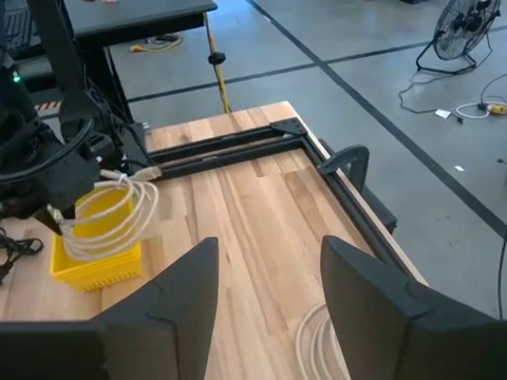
Does the yellow basket at (89,276) lie left or right of the jaws?
=> Left
Gripper-frame vertical error to the yellow basket at (89,276) (cm)?
=> 20.6cm down
Moving forward 71cm along where it's aimed, does the hand stay short of the yellow basket at (89,276)?
=> No
